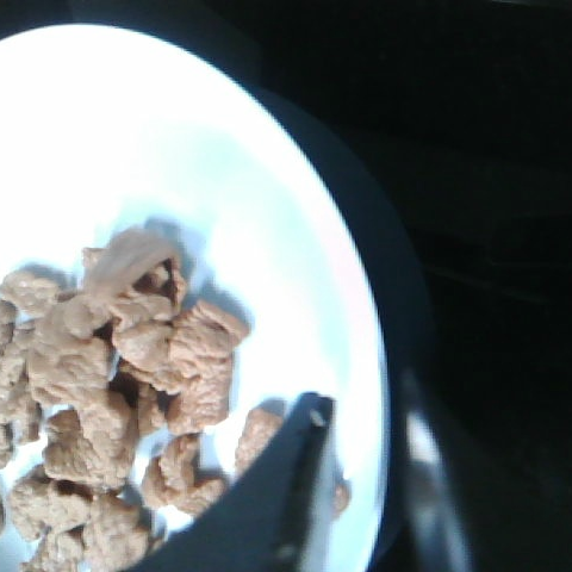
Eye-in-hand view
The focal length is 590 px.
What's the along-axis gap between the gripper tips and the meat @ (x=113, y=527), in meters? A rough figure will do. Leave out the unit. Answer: 0.03
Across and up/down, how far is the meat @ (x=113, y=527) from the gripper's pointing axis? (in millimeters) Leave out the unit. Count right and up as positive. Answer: (-72, -56)
